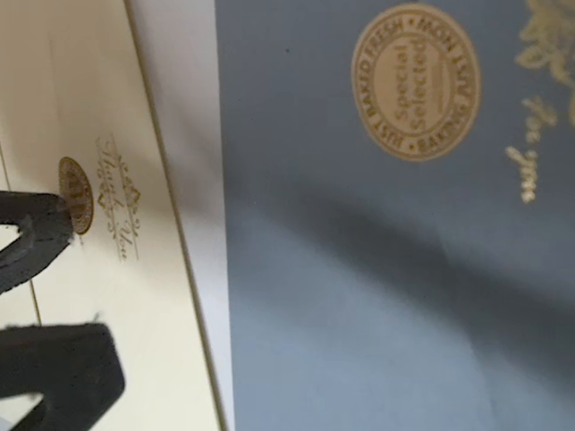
- pixel (257, 25) range from camera: 12.7 cm
- distance from camera to pixel (207, 265): 16.0 cm
- depth separation pixel (535, 330) to pixel (61, 158): 10.7 cm
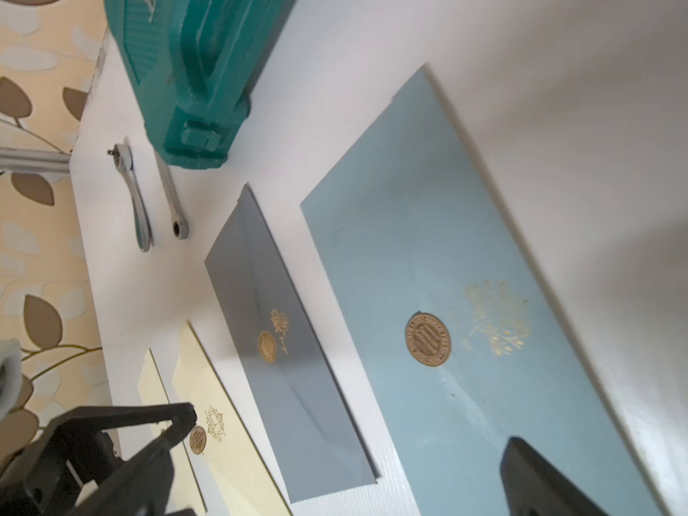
- pixel (539, 200) range from camera: 13.9 cm
- distance from camera to pixel (277, 313): 26.1 cm
- depth separation pixel (521, 247) to pixel (45, 291): 55.3 cm
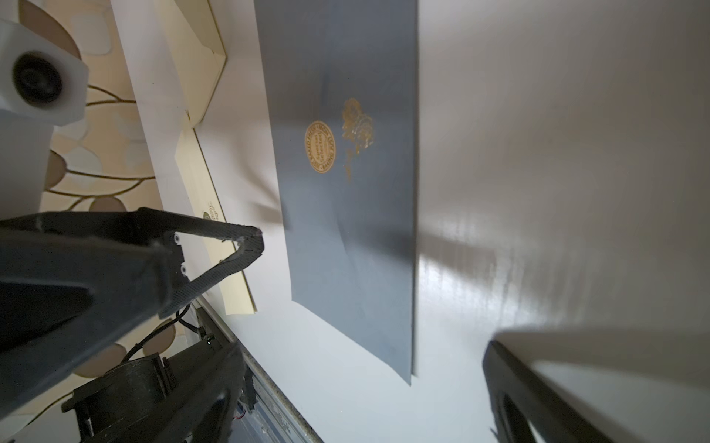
- pixel (404, 92) range from camera: 9.8 cm
- distance from camera to pixel (469, 170): 8.8 cm
- depth separation pixel (542, 158) to pixel (392, 102): 2.8 cm
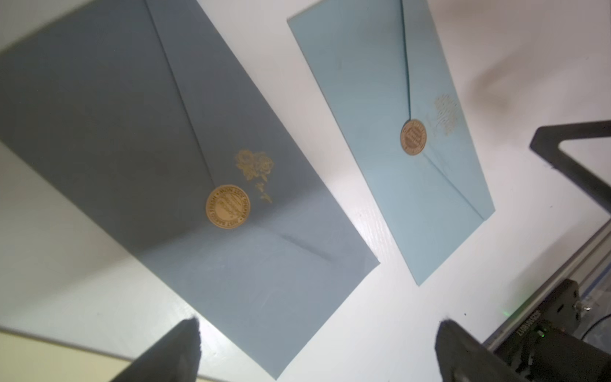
- pixel (590, 94) range from camera: 27.5 cm
- distance from camera to pixel (453, 329): 8.2 cm
- depth separation pixel (409, 94) to pixel (582, 375): 4.2 cm
